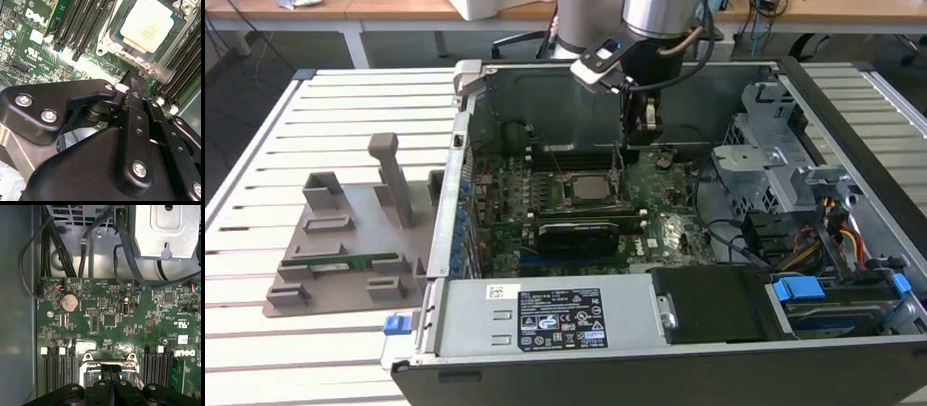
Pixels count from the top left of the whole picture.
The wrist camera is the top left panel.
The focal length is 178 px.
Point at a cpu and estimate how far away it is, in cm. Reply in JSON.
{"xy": [148, 24], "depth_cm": 17.7}
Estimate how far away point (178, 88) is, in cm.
21.2
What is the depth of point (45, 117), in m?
0.069
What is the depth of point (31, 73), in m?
0.210
